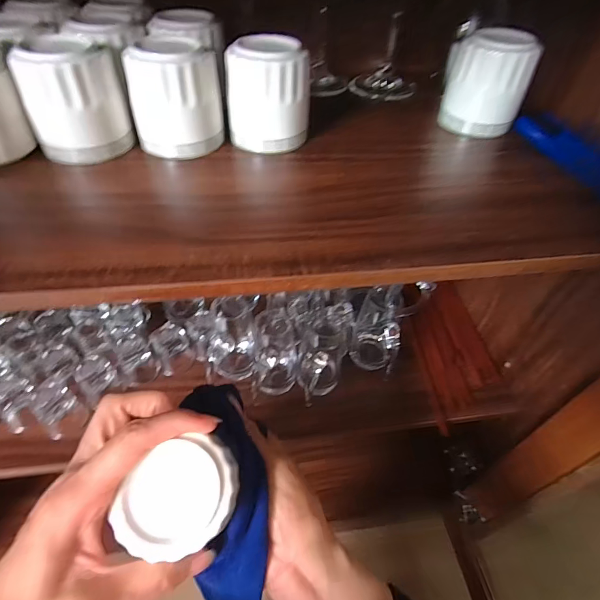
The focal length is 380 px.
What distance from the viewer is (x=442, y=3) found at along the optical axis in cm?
39.2

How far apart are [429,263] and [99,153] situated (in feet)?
0.815

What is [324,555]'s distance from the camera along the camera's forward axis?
9.01 inches

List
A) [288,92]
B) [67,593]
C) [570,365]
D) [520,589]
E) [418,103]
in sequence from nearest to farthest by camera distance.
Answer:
[67,593] < [288,92] < [570,365] < [418,103] < [520,589]

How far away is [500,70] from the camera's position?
303mm

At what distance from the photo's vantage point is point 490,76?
308 millimetres

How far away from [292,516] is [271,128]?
27.3 cm

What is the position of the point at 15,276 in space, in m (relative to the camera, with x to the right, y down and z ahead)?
(-0.149, -0.012, 0.199)

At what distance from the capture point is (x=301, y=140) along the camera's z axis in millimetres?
315

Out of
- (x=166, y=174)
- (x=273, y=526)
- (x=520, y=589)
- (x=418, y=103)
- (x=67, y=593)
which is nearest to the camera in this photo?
(x=67, y=593)

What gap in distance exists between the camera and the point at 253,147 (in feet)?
1.022

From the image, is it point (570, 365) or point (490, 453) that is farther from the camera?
point (490, 453)

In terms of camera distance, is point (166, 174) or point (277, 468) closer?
point (277, 468)

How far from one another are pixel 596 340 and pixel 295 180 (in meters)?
0.276

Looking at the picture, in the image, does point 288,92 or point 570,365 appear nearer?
point 288,92

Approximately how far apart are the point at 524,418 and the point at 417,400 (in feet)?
0.361

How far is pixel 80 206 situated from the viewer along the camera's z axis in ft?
0.947

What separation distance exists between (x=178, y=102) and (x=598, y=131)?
321mm

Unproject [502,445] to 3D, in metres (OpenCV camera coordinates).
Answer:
(0.235, 0.169, 0.442)

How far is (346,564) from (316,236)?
20.2 centimetres

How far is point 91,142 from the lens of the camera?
0.900 ft

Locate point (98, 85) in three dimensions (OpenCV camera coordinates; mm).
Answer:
(-135, -144, 256)

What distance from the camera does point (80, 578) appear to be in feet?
0.565
